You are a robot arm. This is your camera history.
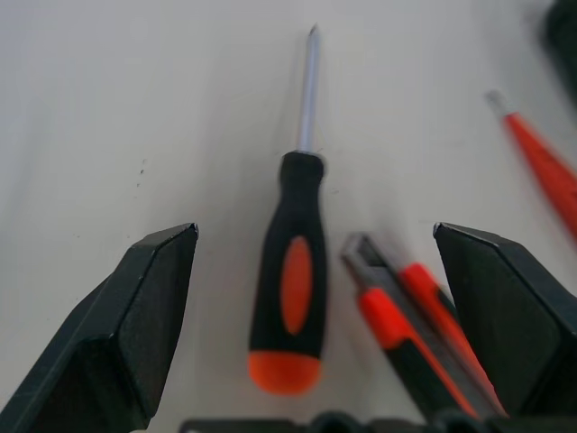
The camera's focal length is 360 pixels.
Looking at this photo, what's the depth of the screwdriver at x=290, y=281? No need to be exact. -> 4 inches from the camera.
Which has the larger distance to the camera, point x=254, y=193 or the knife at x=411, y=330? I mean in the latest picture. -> Point x=254, y=193 is further.
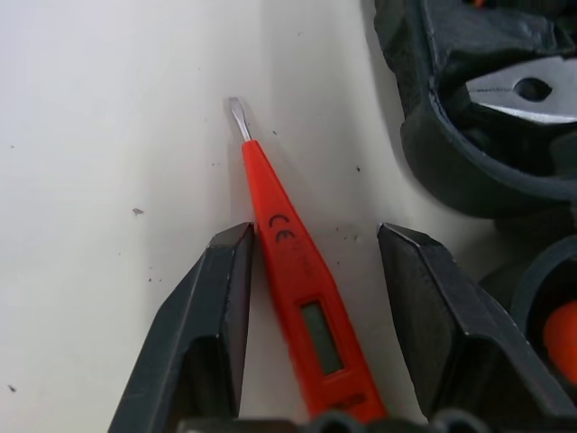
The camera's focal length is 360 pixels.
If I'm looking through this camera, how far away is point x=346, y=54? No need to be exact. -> It's about 5 inches away.
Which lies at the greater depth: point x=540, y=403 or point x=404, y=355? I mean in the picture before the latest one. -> The more distant is point x=404, y=355.
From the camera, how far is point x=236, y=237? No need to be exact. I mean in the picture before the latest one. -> Point x=236, y=237 sits about 5 inches away.
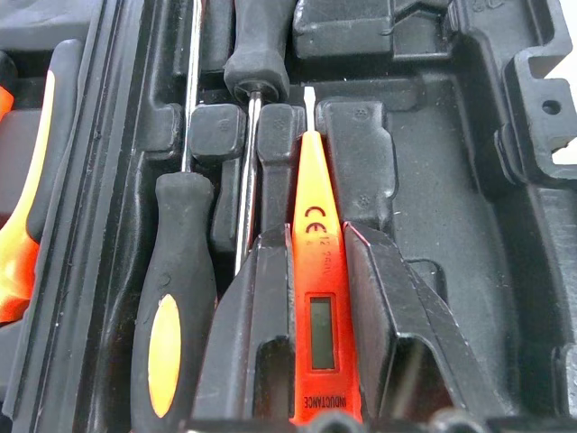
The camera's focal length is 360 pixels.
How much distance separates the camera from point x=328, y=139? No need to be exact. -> I'd estimate 4 inches.
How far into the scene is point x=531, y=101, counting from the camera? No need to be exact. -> 4 inches, roughly.
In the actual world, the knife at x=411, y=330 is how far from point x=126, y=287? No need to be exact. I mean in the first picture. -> About 4 inches apart.
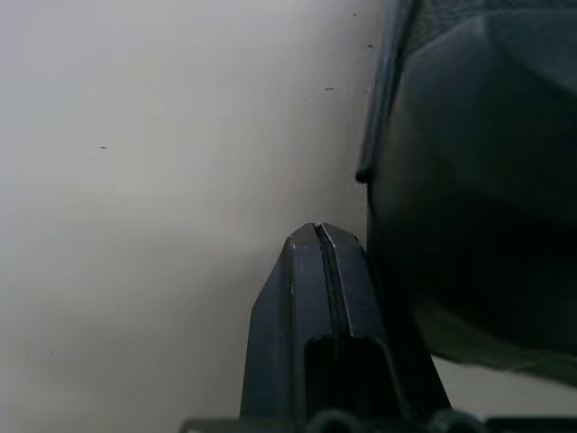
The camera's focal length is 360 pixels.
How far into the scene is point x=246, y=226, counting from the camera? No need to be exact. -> Close to 4 inches.
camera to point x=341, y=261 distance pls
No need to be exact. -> That's 3 inches.
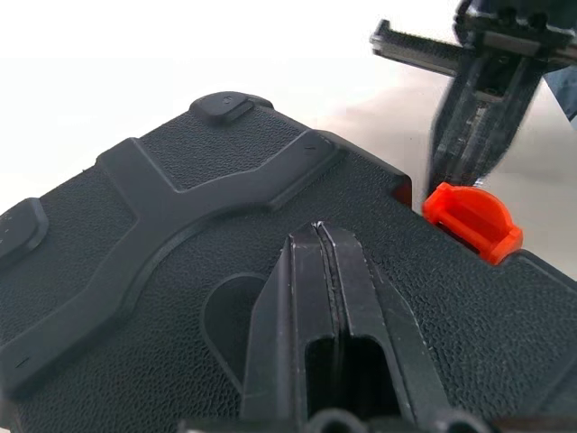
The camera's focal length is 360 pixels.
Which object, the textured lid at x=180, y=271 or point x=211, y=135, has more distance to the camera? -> The farther one is point x=211, y=135.
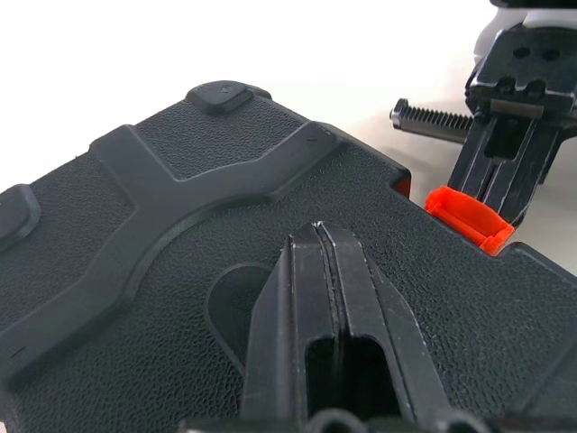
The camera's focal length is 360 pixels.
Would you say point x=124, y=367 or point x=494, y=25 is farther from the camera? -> Point x=494, y=25 is more distant.
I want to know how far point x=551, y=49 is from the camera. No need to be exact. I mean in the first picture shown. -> Somewhere near 8 inches.
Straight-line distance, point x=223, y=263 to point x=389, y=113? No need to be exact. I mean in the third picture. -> roughly 3 inches
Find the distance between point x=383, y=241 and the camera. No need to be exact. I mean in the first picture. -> Close to 5 inches.
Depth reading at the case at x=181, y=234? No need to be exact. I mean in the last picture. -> Approximately 4 inches.
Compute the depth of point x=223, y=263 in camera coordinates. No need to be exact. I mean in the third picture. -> I'd say 4 inches.
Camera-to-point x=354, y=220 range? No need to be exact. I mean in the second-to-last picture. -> About 4 inches from the camera.
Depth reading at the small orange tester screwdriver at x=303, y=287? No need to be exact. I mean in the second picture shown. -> The depth is 3 inches.
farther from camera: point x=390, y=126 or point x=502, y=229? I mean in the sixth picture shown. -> It would be point x=390, y=126.
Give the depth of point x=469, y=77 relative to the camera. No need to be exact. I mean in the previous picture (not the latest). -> I'd estimate 5 inches.
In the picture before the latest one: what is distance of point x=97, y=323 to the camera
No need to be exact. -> It's 4 inches away.
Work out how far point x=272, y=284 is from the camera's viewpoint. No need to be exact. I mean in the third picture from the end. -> About 3 inches from the camera.
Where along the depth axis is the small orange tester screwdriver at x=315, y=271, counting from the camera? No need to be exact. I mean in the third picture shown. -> It's about 4 inches away.
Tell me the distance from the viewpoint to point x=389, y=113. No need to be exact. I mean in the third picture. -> Depth: 5 inches.
